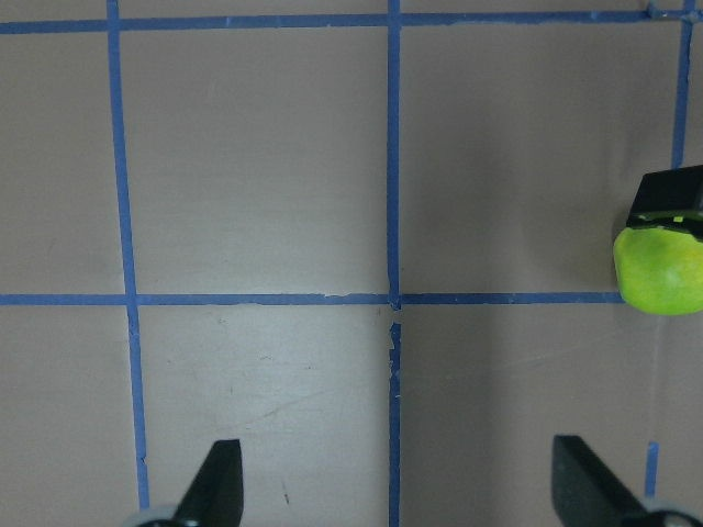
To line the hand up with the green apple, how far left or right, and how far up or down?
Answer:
Aiming the tool tip at the green apple without moving forward requires 21.7 cm to the right and 3.5 cm up.
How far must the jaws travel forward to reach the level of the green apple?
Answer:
Projected onto the approach axis, the distance from the fingertips to the green apple comes to 23.6 cm.
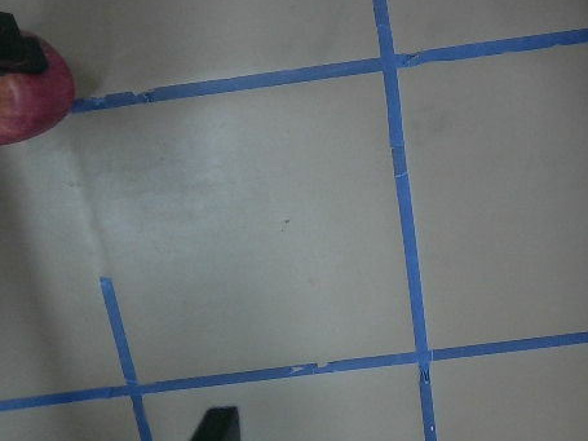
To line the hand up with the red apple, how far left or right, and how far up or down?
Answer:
Aiming the tool tip at the red apple without moving forward requires 24.7 cm to the left and 9.1 cm up.
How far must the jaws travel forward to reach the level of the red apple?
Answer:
Projected onto the approach axis, the distance from the fingertips to the red apple comes to 23.3 cm.
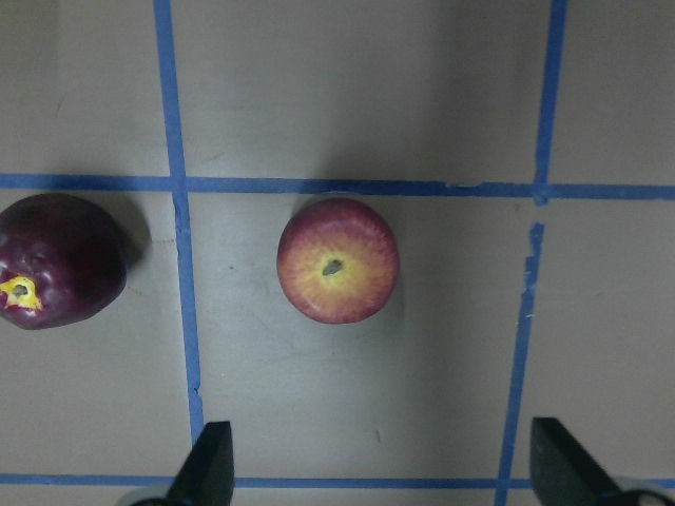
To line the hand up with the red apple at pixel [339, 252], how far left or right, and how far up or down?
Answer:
Aiming the tool tip at the red apple at pixel [339, 252] without moving forward requires 1.4 cm to the left and 4.6 cm up.
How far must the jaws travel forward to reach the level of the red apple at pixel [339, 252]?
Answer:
Projected onto the approach axis, the distance from the fingertips to the red apple at pixel [339, 252] comes to 11.8 cm.
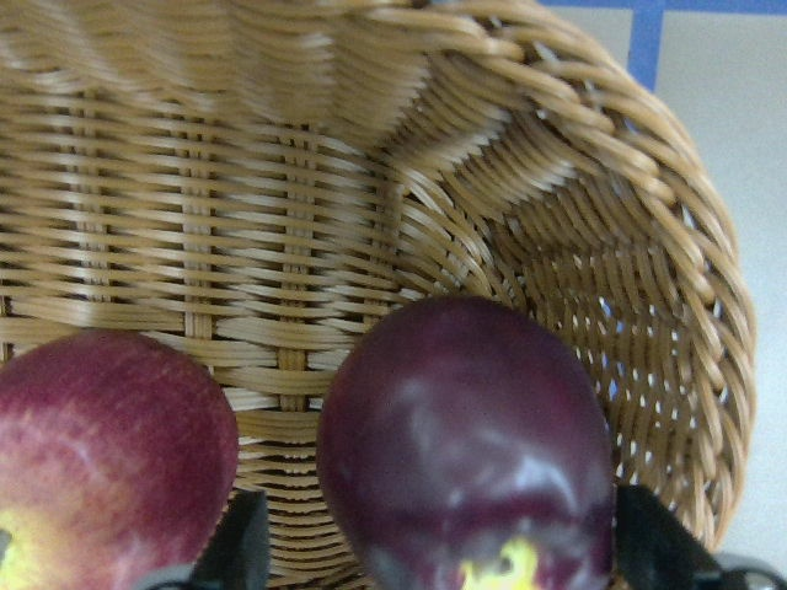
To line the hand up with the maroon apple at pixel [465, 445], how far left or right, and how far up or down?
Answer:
Aiming the tool tip at the maroon apple at pixel [465, 445] without moving forward requires 0.4 cm to the right and 2.7 cm up.
